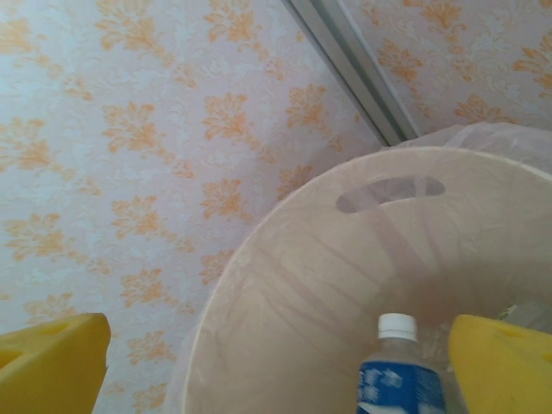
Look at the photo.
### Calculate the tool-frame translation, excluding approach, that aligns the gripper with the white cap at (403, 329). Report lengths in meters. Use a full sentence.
The gripper should go 0.09 m to the right and 0.12 m down.

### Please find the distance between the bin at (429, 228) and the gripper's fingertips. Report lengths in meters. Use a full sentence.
The Euclidean distance from the gripper fingertips to the bin at (429, 228) is 0.24 m.

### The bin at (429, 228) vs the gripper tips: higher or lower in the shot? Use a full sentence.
In the shot, the bin at (429, 228) appears higher than the gripper tips.

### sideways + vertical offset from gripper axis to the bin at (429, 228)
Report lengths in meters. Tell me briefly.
You'd move 0.13 m to the right and 0.07 m down.

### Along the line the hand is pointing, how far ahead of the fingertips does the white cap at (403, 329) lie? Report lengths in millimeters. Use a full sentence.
Depth-wise, along the approach, the white cap at (403, 329) lies in front of the fingers by 117 mm.

